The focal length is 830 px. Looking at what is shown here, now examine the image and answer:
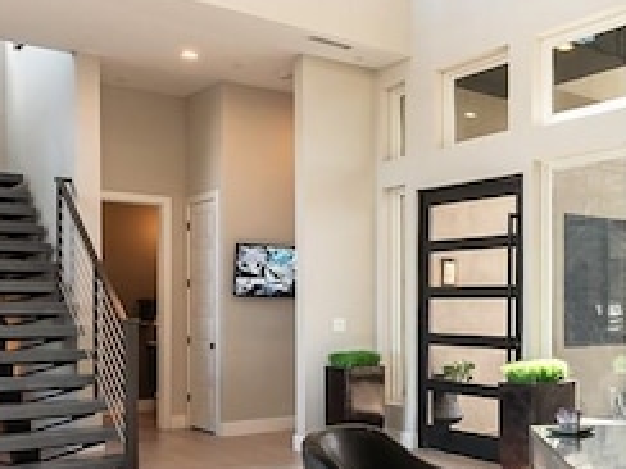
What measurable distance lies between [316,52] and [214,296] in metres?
2.80

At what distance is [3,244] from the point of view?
847 centimetres

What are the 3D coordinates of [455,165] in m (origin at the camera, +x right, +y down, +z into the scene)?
(1.28, -0.61, 7.39)

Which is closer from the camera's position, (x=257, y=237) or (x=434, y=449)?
(x=434, y=449)

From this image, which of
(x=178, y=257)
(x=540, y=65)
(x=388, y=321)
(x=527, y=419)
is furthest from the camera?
(x=178, y=257)

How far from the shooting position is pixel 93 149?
8.45 metres

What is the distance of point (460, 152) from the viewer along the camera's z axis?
7348 mm

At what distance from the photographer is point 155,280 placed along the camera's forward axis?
10.6m

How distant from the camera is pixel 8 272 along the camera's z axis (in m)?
8.43

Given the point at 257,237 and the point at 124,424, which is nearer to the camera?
the point at 124,424

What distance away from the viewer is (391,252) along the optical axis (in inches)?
323

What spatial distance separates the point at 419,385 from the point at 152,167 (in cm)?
404

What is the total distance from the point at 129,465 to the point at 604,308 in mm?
3817

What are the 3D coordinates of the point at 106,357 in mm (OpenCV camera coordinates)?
(-1644, 1036, 7143)

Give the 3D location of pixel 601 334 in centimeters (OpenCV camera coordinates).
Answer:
(225, 77, 618)

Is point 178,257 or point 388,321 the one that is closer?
point 388,321

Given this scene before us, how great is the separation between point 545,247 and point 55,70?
17.5 feet

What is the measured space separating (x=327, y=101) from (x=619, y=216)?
321cm

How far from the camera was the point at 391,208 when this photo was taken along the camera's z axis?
829 centimetres

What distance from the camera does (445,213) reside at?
7585 millimetres

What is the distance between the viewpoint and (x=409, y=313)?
7852 mm

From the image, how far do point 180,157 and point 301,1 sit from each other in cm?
309

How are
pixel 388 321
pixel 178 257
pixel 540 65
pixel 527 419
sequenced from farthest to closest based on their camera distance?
pixel 178 257, pixel 388 321, pixel 540 65, pixel 527 419
